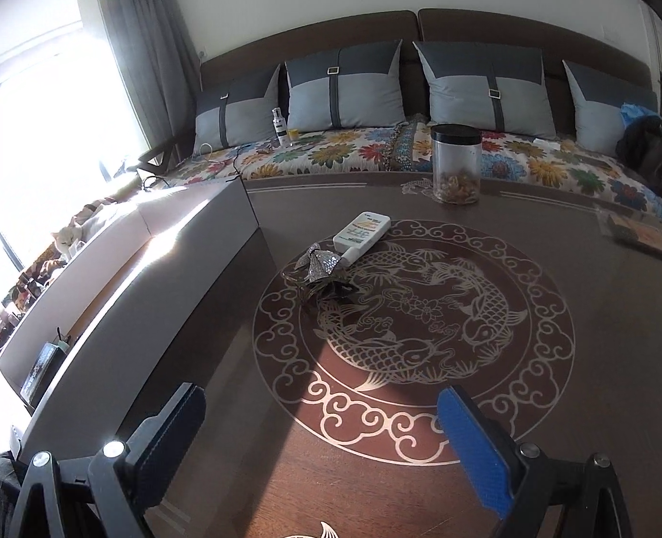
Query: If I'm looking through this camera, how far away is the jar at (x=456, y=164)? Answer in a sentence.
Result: The camera depth at the jar at (x=456, y=164) is 41.3 cm.
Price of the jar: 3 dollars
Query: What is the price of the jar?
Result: 3 dollars
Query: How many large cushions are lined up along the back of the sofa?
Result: There are four large cushions along the back of the sofa.
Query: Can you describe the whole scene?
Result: A dark brown table with a round fish design fills the foreground, with a clear jar, a white packet and a crumpled silvery wrapper on it, and two gripper jaws at the bottom edge. Behind it is a brown sofa with a colorful floral cover and grey cushions. Bright light comes in from a window on the left, next to a grey curtain and an open white box.
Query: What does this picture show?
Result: It shows a brown table with a decorative fish pattern, with a few items on it, in front of a sofa with a floral cover.
